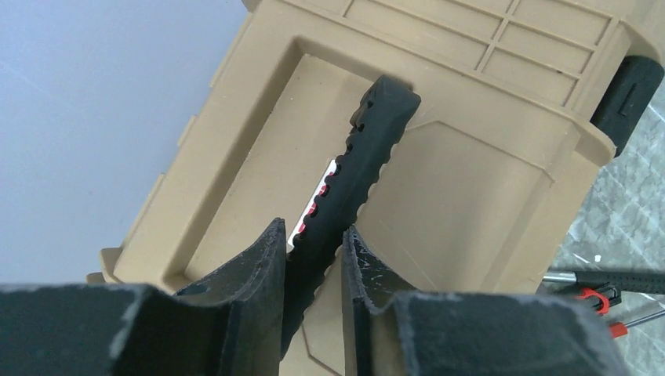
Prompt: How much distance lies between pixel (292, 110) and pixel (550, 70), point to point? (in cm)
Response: 14.0 centimetres

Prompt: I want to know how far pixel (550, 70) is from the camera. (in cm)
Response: 17.1 centimetres

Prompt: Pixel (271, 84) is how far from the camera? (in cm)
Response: 20.4 centimetres

